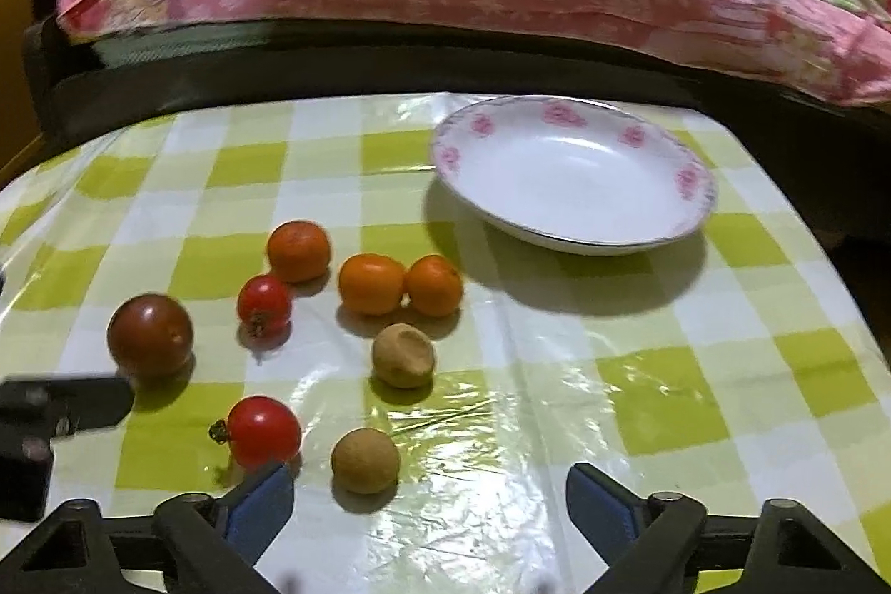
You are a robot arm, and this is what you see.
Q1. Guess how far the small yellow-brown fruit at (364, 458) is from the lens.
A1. I'd estimate 19.1 cm.

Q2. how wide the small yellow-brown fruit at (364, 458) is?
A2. 2.6 cm

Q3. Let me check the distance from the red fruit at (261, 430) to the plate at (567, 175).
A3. I'd say 25.7 cm.

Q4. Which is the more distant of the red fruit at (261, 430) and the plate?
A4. The plate, I'd say.

